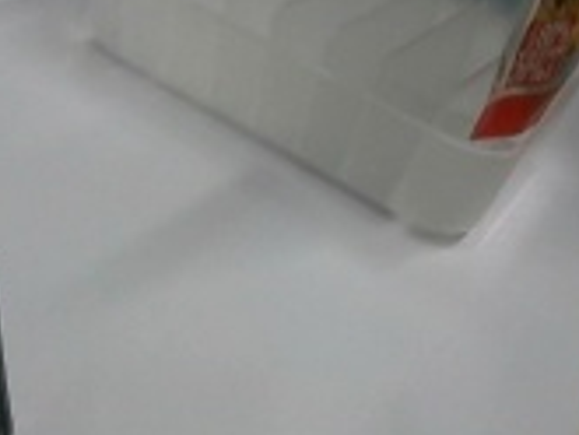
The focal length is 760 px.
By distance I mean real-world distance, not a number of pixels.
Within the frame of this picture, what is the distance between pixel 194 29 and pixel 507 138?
0.141m

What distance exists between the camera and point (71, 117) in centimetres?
33.2

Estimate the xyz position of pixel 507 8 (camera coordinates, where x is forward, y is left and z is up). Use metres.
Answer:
(0.395, -0.111, 0.106)

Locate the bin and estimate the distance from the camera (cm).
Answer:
(300, 12), 32.5 cm

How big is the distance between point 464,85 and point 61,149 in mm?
166

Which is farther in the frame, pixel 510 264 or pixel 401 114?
pixel 510 264

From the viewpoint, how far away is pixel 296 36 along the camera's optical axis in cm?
31.8

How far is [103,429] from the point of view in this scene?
0.214 m

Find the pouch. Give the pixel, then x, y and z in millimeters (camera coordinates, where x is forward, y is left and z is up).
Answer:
[563,19], at (301, -107, 77)

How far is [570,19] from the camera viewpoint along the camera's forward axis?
0.302m

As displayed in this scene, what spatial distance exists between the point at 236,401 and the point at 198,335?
0.029 m

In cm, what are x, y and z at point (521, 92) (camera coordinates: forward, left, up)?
(30.8, -9.3, 4.9)

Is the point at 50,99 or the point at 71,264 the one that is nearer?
the point at 71,264

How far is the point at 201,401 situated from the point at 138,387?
0.064 ft

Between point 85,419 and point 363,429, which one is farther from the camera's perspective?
point 363,429

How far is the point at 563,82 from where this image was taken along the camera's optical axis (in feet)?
1.041

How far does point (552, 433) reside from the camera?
255 millimetres

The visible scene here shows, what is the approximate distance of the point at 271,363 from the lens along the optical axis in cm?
24.9

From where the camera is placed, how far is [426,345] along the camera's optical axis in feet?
0.902
